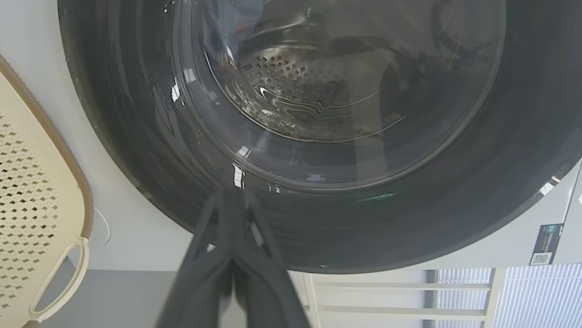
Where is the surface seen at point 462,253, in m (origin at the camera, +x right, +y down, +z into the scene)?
(0.193, 0.101, 0.453)

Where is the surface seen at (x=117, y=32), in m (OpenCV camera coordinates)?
(-0.153, -0.116, 0.302)

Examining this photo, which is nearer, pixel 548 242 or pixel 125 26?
pixel 125 26

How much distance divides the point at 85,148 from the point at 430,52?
38.6cm

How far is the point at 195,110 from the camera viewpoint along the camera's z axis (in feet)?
1.244

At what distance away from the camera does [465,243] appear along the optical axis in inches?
15.08

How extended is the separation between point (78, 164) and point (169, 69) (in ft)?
0.628

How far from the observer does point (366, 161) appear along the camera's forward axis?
1.290 ft

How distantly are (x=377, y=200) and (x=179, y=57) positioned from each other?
0.804ft

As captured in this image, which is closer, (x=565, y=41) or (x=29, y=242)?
(x=565, y=41)

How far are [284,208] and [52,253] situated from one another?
0.937 feet

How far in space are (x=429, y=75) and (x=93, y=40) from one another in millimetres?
304

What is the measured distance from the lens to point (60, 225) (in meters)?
0.438

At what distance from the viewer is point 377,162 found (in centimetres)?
38.8

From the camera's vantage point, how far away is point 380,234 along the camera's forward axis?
0.394 meters

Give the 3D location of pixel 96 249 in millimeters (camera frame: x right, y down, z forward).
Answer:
(-283, 128, 518)

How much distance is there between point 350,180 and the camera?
395 mm

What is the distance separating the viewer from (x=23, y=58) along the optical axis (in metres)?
0.354

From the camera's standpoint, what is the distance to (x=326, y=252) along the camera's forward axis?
1.328 ft

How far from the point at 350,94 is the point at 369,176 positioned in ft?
0.278
